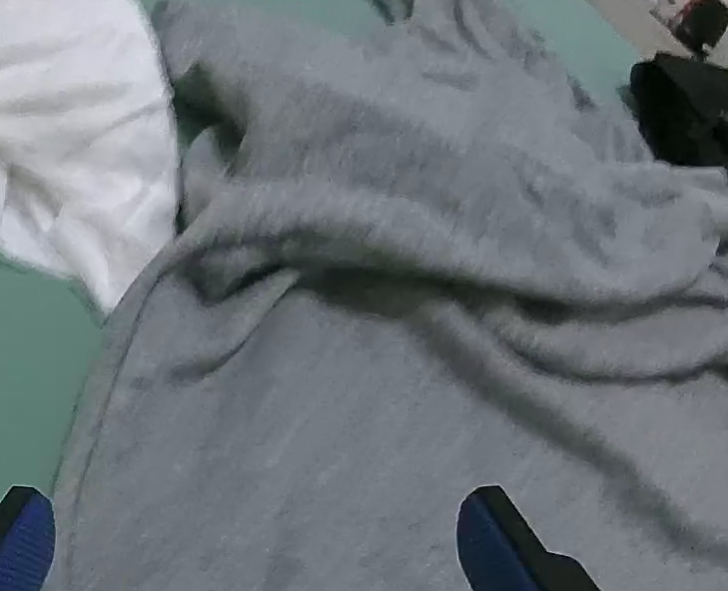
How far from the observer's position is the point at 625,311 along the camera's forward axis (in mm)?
332

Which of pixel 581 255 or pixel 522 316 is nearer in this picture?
pixel 522 316

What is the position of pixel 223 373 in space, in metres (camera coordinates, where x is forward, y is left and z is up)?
(0.189, 0.044, -0.024)

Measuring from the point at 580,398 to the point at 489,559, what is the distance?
177 mm

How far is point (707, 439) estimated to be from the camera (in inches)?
12.03

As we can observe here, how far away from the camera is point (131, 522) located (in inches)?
5.99

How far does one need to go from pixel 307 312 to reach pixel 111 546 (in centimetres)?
10.9

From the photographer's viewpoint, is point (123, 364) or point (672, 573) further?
point (672, 573)

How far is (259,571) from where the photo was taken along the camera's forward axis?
0.16 metres

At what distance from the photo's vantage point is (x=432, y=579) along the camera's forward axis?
7.01 inches

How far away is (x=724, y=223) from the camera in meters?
0.42

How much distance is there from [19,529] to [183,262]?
117 mm

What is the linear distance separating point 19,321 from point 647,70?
2.347ft

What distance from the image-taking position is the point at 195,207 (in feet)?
0.72

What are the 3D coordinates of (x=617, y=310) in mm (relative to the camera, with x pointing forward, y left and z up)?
(325, -142, -7)

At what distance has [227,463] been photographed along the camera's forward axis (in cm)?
17.3

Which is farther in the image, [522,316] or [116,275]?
[522,316]

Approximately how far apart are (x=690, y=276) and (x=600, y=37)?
2.301 ft

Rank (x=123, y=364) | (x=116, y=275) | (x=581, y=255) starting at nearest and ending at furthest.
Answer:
1. (x=123, y=364)
2. (x=116, y=275)
3. (x=581, y=255)

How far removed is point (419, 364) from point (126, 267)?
115mm

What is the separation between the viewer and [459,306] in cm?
25.1

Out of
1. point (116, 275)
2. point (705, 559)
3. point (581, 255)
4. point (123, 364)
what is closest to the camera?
point (123, 364)

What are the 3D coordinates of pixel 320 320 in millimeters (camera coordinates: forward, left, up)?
(225, 16, -9)
